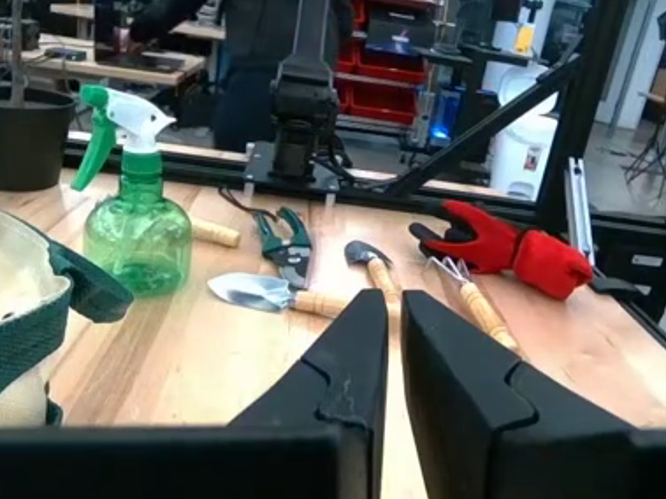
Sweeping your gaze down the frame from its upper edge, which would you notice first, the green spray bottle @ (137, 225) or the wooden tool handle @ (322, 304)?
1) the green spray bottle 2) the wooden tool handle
1) the green spray bottle
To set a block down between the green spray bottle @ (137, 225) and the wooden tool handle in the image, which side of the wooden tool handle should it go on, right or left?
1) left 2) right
1) left
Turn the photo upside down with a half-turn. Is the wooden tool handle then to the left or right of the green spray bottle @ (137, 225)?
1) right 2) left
2) left
